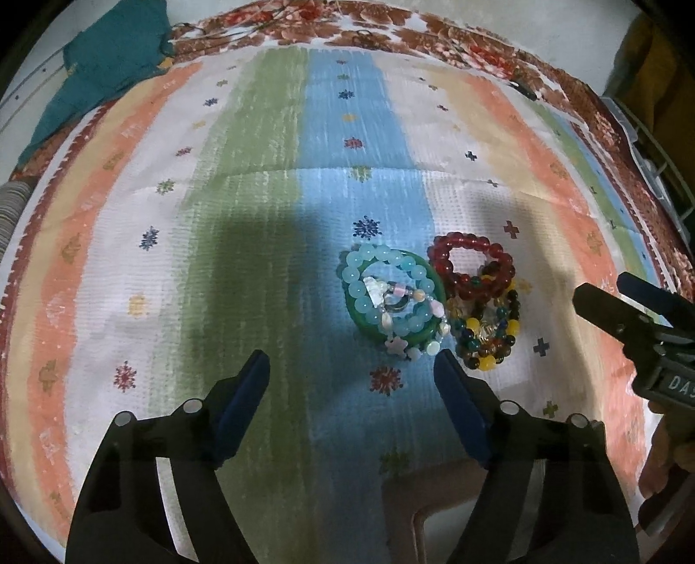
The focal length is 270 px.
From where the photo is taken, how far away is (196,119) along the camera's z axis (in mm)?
245

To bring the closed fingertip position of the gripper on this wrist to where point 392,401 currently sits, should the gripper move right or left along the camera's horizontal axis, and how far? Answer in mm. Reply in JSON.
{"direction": "right", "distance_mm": 26}

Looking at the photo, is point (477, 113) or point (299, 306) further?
point (477, 113)

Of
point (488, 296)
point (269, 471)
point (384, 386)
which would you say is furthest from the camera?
point (488, 296)

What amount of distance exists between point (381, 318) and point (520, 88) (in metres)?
0.735

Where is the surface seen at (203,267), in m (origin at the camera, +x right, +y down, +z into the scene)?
(-0.111, -0.014, 0.176)

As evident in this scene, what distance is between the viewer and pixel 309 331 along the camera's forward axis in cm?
17.0

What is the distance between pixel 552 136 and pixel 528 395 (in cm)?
52.8

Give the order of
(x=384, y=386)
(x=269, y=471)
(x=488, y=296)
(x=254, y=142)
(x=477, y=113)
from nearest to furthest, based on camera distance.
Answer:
(x=269, y=471)
(x=384, y=386)
(x=488, y=296)
(x=254, y=142)
(x=477, y=113)

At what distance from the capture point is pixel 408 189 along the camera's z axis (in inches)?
9.00

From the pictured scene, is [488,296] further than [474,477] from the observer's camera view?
Yes

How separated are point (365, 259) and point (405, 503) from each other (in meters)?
0.174

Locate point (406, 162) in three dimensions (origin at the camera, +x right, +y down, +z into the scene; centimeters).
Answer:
(5.4, -12.6, 24.6)

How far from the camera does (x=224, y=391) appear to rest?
0.263ft

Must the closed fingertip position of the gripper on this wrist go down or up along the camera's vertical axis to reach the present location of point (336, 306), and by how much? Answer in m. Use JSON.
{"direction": "up", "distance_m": 0.021}

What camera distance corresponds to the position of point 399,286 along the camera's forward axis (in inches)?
7.44

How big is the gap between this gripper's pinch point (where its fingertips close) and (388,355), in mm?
51

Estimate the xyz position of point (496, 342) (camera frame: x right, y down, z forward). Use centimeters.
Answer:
(11.1, 4.4, 18.1)

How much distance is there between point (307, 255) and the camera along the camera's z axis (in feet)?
0.632

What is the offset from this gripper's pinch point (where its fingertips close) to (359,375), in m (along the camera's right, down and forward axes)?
(0.004, 0.022, 0.035)

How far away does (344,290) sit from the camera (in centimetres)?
18.6

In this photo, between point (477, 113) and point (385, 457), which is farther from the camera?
point (477, 113)

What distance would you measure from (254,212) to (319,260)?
6.9 cm

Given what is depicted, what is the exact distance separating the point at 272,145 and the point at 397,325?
0.689 feet

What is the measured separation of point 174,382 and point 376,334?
14.1 cm

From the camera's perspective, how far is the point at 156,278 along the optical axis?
0.166 meters

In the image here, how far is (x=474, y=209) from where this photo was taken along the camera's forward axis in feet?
0.748
